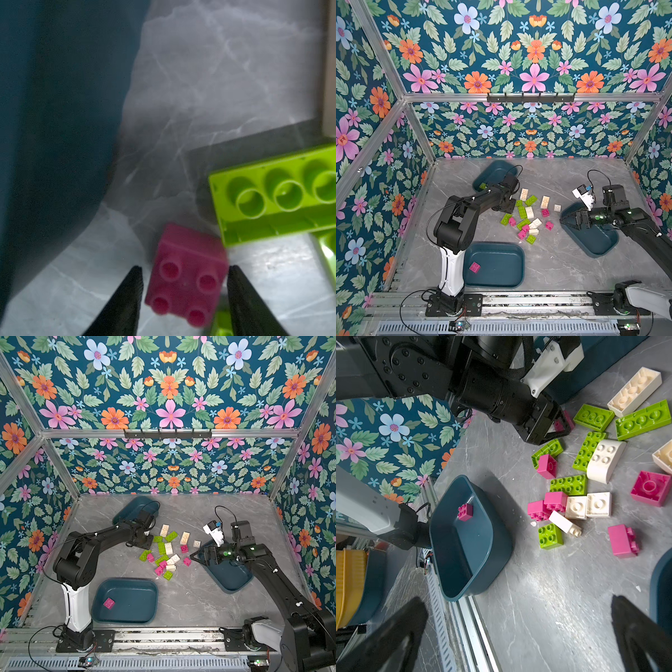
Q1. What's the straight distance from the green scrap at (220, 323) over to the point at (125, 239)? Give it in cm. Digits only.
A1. 6.5

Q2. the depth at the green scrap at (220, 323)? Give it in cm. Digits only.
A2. 9.6

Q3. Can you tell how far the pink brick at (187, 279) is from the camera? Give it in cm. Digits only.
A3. 8.2

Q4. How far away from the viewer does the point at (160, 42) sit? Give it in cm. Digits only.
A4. 8.9

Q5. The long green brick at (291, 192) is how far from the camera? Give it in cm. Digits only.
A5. 7.6

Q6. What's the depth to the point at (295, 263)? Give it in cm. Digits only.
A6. 8.9

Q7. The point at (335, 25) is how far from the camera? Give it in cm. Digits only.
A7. 6.7

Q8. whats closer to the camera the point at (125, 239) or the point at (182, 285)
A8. point at (182, 285)

